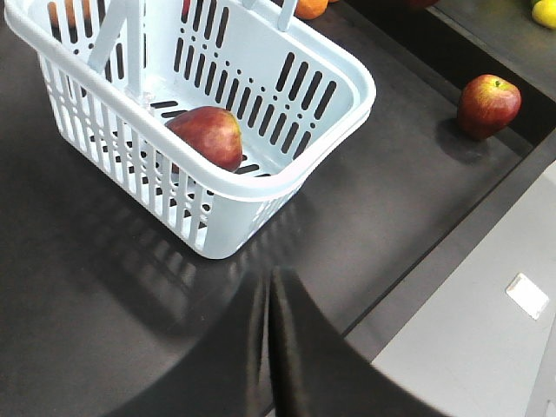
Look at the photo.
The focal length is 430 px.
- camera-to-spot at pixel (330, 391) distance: 6.4 cm
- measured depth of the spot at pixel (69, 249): 36.6 cm
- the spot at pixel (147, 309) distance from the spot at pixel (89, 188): 13.3 cm
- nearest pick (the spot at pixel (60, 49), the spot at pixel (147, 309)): the spot at pixel (60, 49)
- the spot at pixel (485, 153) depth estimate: 59.9 cm
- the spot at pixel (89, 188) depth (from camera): 40.7 cm
